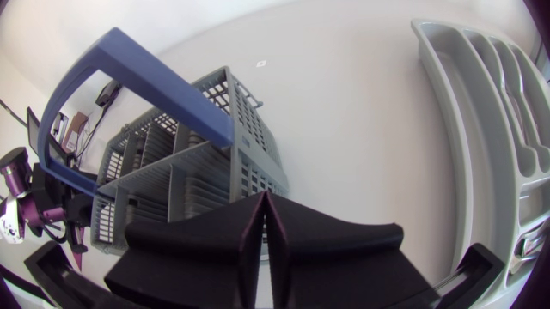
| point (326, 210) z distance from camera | 0.182 metres |
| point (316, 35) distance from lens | 0.315 metres |
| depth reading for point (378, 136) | 0.193 metres |
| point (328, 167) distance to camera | 0.202 metres |
